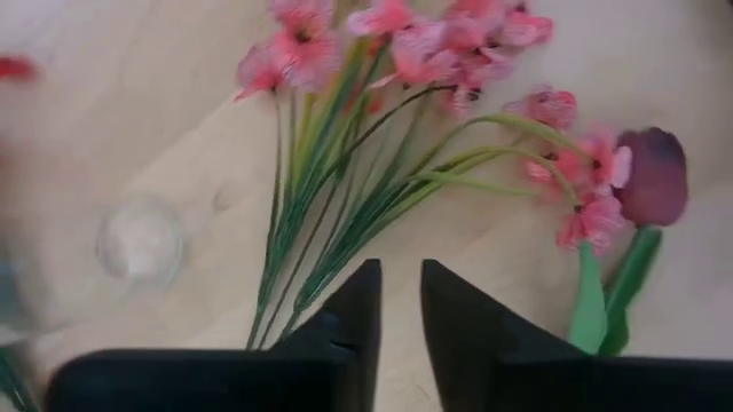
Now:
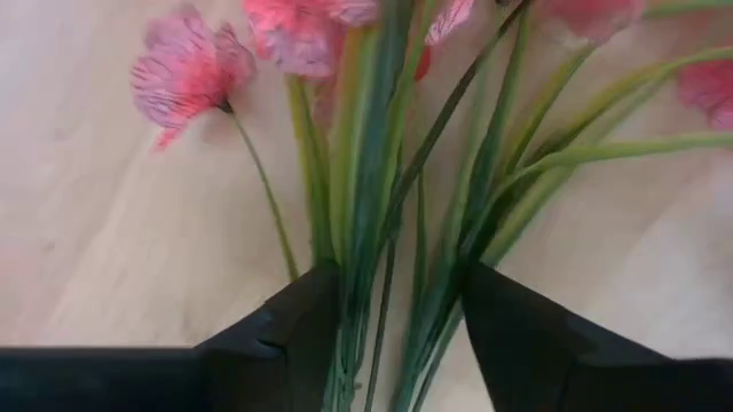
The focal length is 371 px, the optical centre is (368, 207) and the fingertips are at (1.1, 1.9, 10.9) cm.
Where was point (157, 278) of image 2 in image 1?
[209, 168]
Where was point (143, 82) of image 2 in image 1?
[241, 65]
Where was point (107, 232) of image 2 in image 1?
[193, 133]
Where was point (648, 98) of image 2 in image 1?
[490, 159]
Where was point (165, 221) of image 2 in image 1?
[225, 139]
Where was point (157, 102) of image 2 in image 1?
[244, 77]
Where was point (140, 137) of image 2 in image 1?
[230, 91]
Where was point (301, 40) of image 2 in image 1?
[303, 71]
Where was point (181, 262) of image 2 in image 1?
[225, 163]
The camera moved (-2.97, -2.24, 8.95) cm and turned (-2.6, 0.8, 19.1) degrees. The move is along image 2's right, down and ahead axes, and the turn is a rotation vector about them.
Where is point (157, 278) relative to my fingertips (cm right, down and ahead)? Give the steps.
Match in image 1: (209, 168)
Lens distortion: small
With the camera's turn undone = (209, 168) rotated by (2.6, -0.8, -19.1) degrees = (196, 207)
Disparity in y = 207 − 278 = -71 px
Pixels from centre = 207 − 207 = 0 px
Depth = (focal length × move down − pixels from centre × move ahead) ÷ disparity = (371 × (-2.24) − 0 × 8.95) ÷ (-71) = (-831.04 − 0) ÷ (-71) = -831.04 ÷ (-71) = 11.7 cm
Right of the camera = (x − centre x) × depth ÷ focal length = (157 − 368) × 11.7 ÷ 371 = -6.7 cm
Down from the camera = (y − centre y) × depth ÷ focal length = (278 − 207) × 11.7 ÷ 371 = 2.2 cm
From the fingertips = (right, down, depth) − fingertips = (-6.7, 2.2, 11.7) − (1.1, 1.9, 10.9) = (-7.8, 0.3, 0.8) cm
Between the fingers? no
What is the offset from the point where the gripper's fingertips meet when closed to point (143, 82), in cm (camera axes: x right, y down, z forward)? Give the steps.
Match in image 1: (241, 65)
Lens distortion: small
With the camera's turn undone = (241, 65) rotated by (2.6, -0.8, -19.1) degrees = (190, 97)
Disparity in x = 190 − 143 = 47 px
Pixels from centre = 190 − 368 = -178 px
Depth = (focal length × move right − pixels from centre × move ahead) ÷ disparity = (371 × (-2.97) − (-178) × 8.95) ÷ 47 = (-1101.87 − (-1593.1)) ÷ 47 = 491.23 ÷ 47 = 10.5 cm
Right of the camera = (x − centre x) × depth ÷ focal length = (143 − 368) × 10.5 ÷ 371 = -6.4 cm
Down from the camera = (y − centre y) × depth ÷ focal length = (82 − 207) × 10.5 ÷ 371 = -3.5 cm
From the fingertips = (right, down, depth) − fingertips = (-6.4, -3.5, 10.5) − (1.1, 1.9, 10.9) = (-7.5, -5.4, -0.4) cm
Between the fingers? no
